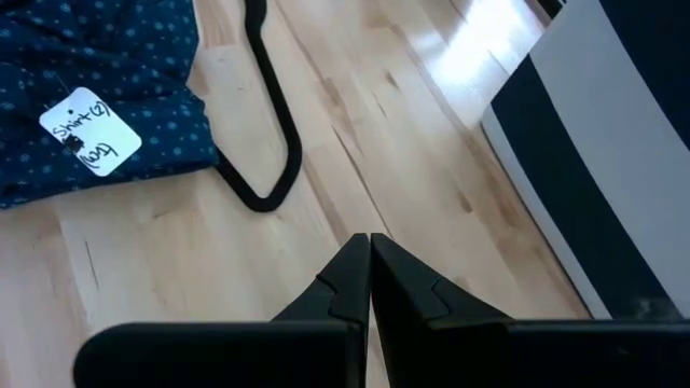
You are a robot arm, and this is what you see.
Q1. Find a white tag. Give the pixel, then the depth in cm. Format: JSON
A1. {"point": [91, 132], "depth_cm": 22.2}

